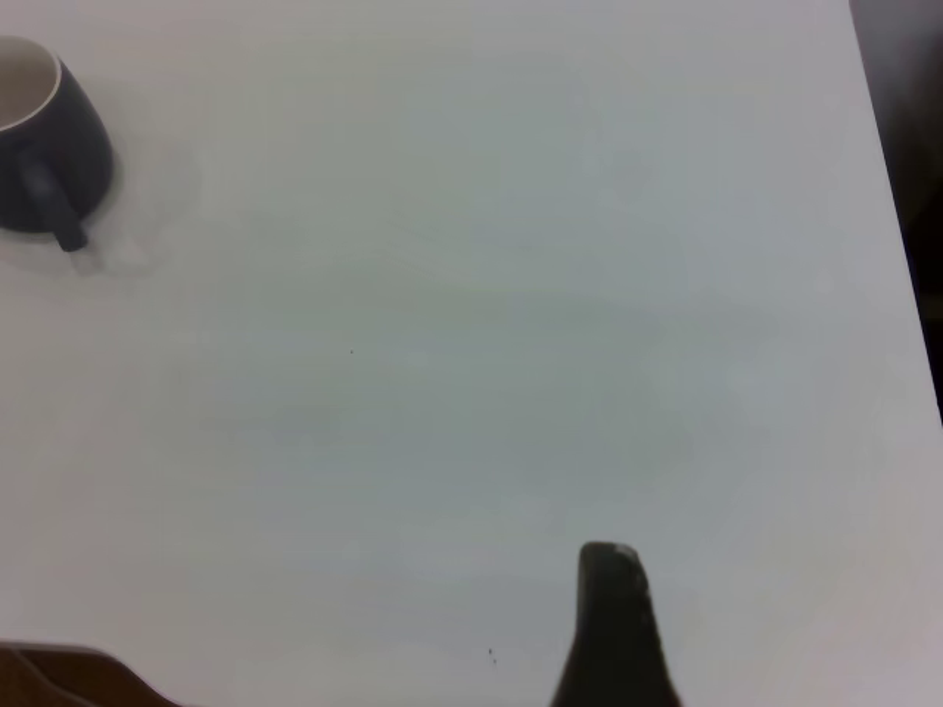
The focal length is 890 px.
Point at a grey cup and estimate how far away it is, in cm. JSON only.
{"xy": [50, 136], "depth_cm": 51.4}
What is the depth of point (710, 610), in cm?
46.6
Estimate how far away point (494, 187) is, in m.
0.596
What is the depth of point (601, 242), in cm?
57.7
